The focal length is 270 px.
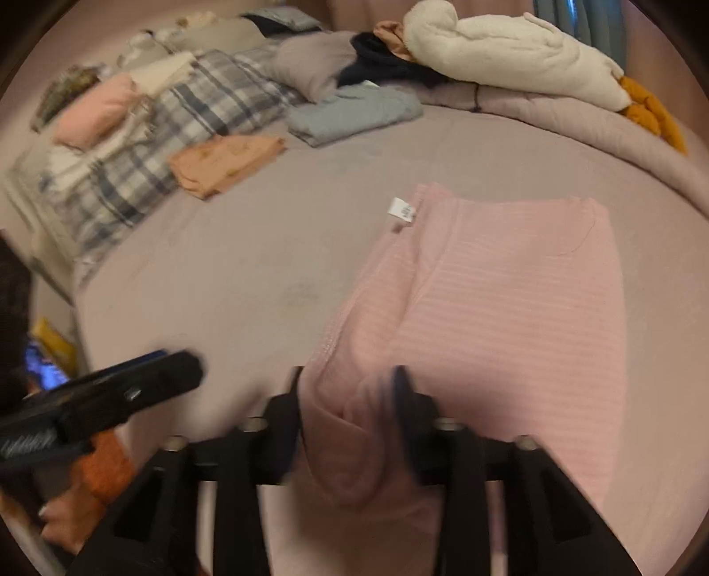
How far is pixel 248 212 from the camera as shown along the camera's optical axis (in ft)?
1.153

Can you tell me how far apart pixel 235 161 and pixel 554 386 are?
0.551 meters

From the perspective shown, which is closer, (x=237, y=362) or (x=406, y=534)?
(x=406, y=534)

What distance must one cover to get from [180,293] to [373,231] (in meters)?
0.243

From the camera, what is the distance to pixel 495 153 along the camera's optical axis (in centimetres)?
31.8

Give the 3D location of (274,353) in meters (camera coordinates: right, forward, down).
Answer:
(-0.066, 0.220, 0.041)

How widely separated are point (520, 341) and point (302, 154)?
1.465ft

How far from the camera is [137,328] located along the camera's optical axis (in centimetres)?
27.7

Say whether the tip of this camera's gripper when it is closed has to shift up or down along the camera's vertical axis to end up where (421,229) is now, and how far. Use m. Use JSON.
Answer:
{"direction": "up", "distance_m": 0.094}

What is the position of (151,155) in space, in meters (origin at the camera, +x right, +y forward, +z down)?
(-0.437, 0.402, -0.323)

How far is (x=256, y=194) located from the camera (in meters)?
0.376

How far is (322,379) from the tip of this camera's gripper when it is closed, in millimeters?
24

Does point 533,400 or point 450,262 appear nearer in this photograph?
point 533,400

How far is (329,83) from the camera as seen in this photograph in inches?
21.57

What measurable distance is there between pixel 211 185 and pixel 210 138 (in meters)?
0.213

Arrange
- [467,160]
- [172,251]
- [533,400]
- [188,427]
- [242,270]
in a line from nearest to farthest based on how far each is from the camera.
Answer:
[533,400], [188,427], [242,270], [467,160], [172,251]

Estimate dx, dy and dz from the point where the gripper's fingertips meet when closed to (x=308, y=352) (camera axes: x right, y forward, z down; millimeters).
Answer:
(-37, 85, 1)

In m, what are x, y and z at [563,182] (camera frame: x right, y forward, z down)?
(0.286, 0.261, -0.167)

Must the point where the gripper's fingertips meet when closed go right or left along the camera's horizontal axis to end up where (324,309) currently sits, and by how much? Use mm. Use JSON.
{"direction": "left", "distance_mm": 26}

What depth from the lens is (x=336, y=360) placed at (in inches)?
5.98

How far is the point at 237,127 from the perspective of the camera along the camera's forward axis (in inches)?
20.35

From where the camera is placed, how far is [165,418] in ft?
0.662

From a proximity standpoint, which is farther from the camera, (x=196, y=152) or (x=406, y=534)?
(x=196, y=152)

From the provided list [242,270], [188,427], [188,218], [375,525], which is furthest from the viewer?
[188,218]

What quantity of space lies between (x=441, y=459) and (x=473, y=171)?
34.4 centimetres

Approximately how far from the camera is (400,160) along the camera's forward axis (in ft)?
1.130

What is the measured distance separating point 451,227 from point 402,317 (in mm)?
85
